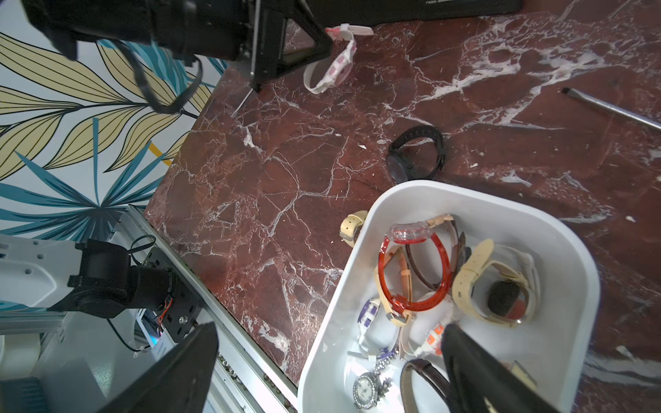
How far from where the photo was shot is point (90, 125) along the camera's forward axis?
0.502m

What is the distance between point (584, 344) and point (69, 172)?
815 mm

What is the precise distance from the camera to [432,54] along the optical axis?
1.107 feet

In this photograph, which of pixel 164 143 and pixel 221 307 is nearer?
pixel 221 307

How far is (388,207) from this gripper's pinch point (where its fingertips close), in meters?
0.163

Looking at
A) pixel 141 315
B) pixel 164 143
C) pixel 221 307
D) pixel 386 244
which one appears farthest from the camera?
pixel 164 143

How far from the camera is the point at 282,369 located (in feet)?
0.954

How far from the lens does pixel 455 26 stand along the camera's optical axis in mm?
334

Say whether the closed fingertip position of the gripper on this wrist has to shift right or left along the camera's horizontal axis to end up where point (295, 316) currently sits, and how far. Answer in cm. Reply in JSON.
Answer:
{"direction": "left", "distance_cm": 3.9}

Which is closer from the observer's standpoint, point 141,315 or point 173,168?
point 141,315

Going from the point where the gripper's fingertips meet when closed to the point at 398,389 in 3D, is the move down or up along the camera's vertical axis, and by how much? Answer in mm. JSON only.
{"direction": "down", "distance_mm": 121}

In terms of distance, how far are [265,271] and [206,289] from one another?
0.419 feet

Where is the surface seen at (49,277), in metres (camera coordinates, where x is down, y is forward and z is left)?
(0.083, 0.277, 0.328)

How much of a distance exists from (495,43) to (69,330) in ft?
3.133

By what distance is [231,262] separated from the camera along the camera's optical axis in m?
0.383

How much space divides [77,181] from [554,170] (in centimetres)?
83.0

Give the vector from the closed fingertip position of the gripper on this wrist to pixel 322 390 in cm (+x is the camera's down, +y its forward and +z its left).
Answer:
(11.3, 12.1, 0.3)

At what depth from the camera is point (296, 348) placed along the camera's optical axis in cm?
29.1

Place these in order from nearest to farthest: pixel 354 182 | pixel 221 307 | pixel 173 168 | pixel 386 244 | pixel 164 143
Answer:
pixel 386 244 < pixel 354 182 < pixel 221 307 < pixel 173 168 < pixel 164 143

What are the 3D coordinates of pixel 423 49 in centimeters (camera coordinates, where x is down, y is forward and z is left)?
(-21.3, 34.7, -14.8)

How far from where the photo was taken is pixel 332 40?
23.1cm

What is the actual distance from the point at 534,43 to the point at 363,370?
406 mm

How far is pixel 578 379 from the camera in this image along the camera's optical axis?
0.145 meters

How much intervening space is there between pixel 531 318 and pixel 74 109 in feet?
2.609

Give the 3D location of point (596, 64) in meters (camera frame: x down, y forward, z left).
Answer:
(-0.135, 0.244, -0.286)

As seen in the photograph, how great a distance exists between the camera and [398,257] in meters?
0.258

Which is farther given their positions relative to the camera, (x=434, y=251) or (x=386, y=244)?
(x=434, y=251)
